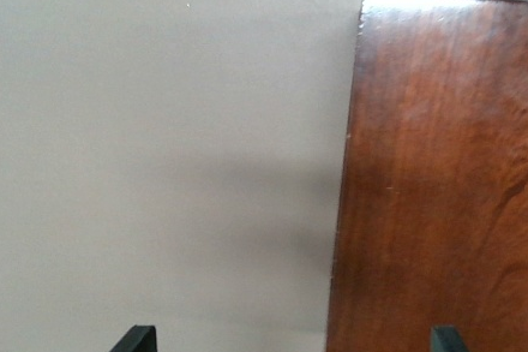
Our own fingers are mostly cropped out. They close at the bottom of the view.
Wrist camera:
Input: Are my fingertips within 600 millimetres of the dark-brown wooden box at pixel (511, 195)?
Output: yes
